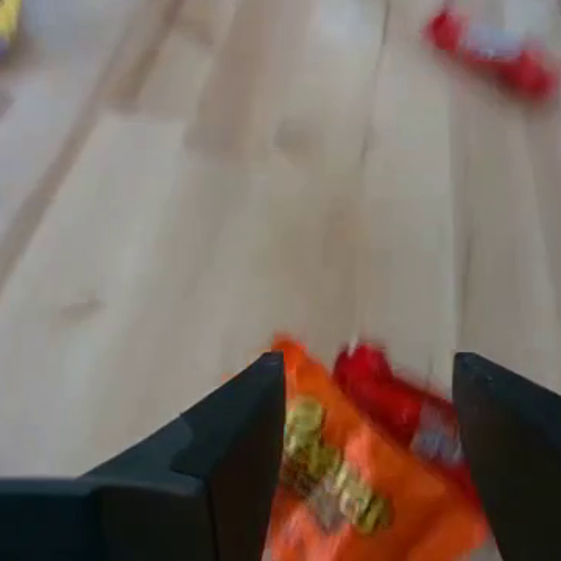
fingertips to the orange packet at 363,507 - 6 cm
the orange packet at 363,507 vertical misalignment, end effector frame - down 5 cm
